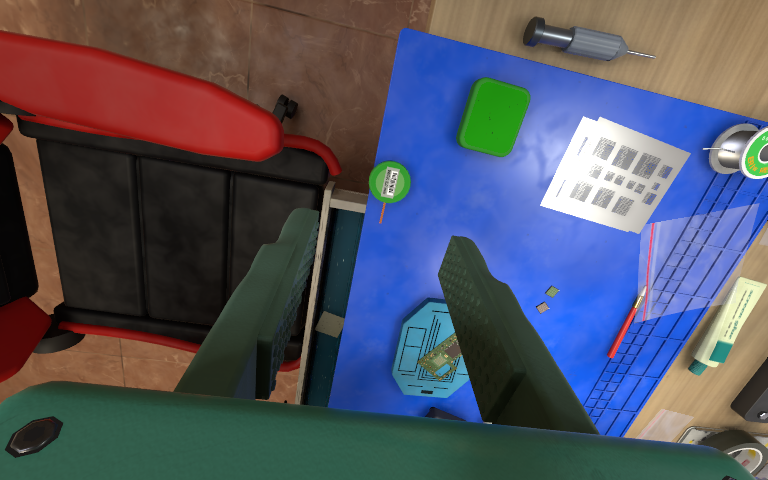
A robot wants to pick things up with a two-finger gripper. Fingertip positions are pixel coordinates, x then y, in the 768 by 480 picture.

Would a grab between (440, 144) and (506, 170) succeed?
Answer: No

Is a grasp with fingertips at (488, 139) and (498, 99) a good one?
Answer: No

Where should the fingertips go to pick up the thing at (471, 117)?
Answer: [[449, 108], [527, 128]]

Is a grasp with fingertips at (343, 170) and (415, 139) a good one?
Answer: No

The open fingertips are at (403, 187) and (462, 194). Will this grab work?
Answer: No

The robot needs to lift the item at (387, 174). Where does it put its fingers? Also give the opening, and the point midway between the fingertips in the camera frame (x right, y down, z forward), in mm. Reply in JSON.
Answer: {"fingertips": [[358, 193], [420, 168]], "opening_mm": 58, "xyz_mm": [5, -52, 280]}

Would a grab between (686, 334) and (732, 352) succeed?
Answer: Yes

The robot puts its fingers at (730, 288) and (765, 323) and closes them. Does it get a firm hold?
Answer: No

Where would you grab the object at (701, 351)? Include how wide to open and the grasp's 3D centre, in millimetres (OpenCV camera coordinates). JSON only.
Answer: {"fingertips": [[694, 321], [732, 352]], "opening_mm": 80, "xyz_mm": [382, 113, 366]}

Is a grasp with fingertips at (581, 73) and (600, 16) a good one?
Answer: Yes

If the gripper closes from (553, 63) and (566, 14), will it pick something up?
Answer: Yes

